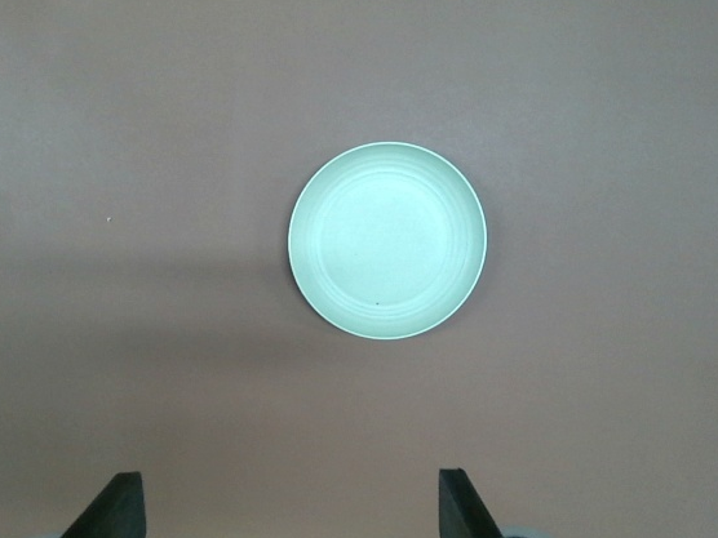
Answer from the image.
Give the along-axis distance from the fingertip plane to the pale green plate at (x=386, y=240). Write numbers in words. forty-three centimetres
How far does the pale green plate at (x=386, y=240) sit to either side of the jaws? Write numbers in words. nine centimetres to the right
